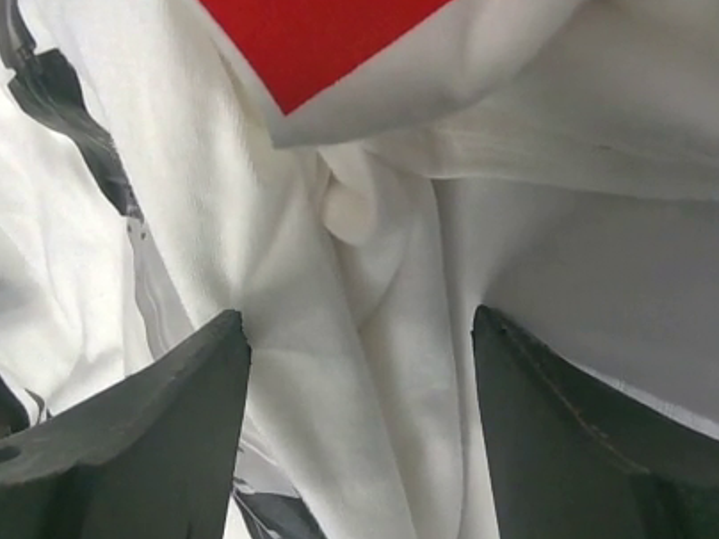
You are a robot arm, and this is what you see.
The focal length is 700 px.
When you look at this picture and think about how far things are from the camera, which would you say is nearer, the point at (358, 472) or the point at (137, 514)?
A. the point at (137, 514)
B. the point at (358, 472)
A. the point at (137, 514)
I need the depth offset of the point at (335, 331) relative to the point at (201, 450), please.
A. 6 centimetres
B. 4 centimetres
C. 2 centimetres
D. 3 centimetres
B. 4 centimetres
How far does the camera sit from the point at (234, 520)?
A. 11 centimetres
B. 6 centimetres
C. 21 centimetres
C. 21 centimetres
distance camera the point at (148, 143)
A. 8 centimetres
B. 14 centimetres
B. 14 centimetres
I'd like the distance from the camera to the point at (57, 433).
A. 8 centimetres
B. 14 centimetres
A. 8 centimetres
